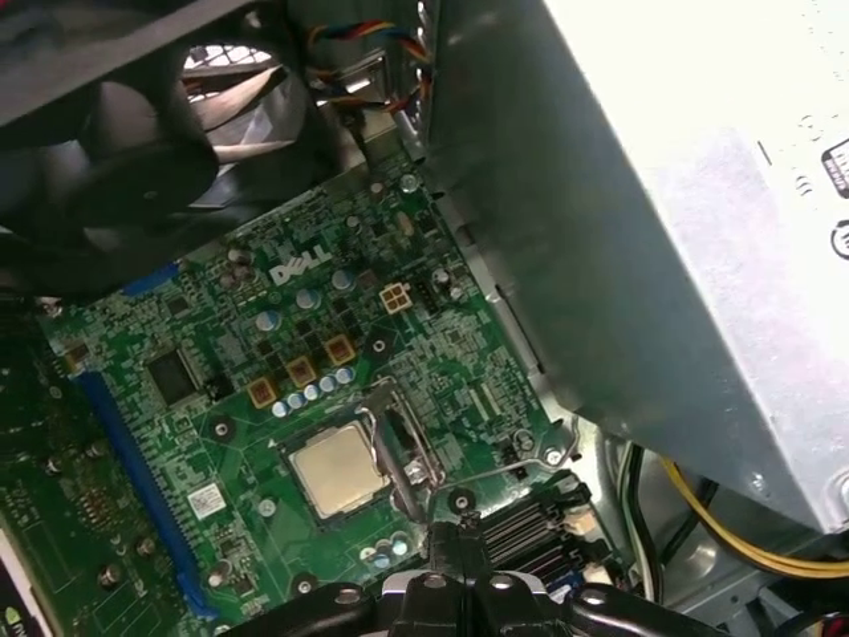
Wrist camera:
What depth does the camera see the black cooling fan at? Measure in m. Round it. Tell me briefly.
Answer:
0.11 meters.
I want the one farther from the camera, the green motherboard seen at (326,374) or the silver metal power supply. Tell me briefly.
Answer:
The more distant is the green motherboard.
